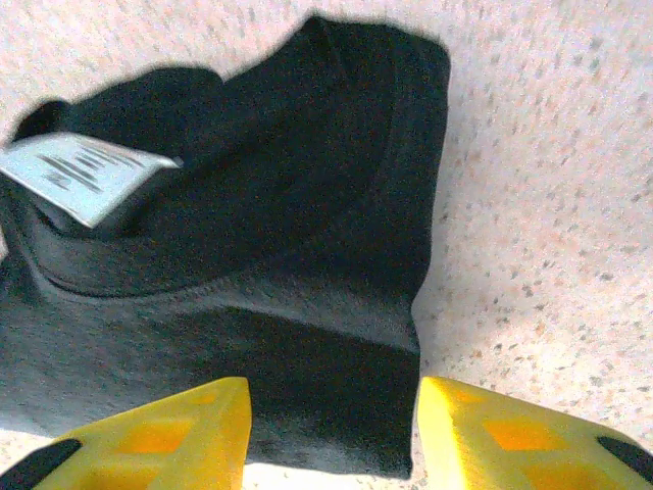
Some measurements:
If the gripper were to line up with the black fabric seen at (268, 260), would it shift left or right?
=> left
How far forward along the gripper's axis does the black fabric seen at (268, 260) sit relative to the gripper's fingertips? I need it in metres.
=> 0.056
